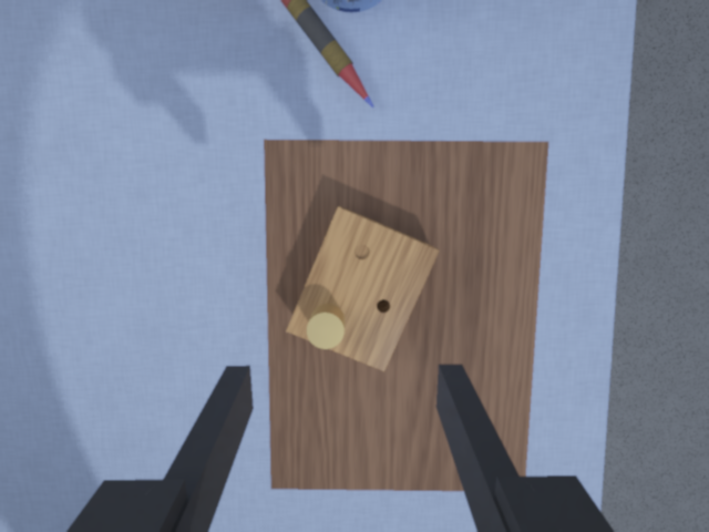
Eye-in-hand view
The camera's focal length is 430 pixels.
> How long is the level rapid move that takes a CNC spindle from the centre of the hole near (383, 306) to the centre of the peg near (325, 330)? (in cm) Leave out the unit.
4.5
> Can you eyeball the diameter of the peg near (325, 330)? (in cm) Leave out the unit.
2.7
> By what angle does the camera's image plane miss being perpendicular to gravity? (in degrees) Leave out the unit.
8
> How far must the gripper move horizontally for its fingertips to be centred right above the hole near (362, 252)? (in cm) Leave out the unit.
3.6
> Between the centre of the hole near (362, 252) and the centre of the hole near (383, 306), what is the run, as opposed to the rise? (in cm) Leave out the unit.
4.5
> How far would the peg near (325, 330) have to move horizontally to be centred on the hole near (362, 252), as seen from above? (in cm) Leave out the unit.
6.0
